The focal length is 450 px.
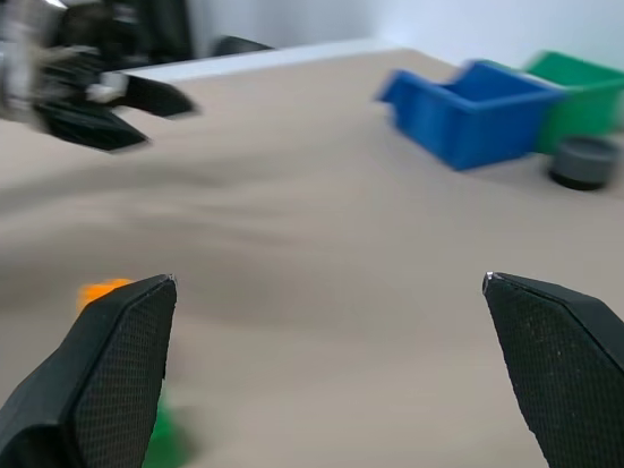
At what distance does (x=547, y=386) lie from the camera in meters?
0.080

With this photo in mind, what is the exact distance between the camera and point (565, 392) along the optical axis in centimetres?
7.5

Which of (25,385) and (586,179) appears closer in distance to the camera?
(25,385)

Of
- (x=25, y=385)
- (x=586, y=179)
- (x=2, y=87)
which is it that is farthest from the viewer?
(x=586, y=179)

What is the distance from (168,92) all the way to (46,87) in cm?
10.0

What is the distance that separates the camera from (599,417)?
2.64 inches

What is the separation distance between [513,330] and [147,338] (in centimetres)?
7.2

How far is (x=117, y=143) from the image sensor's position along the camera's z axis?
344mm

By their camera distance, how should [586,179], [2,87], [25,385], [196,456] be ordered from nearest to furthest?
1. [25,385]
2. [196,456]
3. [2,87]
4. [586,179]

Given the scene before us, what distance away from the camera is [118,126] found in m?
0.340

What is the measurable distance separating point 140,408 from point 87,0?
333 mm

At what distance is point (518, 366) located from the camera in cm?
8.9

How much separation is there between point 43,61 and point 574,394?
1.223 ft

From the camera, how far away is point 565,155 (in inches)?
18.27

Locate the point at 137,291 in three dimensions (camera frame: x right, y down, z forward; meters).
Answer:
(-0.032, 0.011, 0.080)

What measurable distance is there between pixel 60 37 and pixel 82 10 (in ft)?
0.082

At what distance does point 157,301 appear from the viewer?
8.6cm

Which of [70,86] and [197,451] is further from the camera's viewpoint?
[70,86]

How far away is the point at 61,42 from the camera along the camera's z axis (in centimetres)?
31.4

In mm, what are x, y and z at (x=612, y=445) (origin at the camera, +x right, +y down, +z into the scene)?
(43, 30, 65)

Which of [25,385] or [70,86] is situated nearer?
[25,385]

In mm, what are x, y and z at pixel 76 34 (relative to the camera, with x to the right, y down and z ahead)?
(-172, -146, 317)
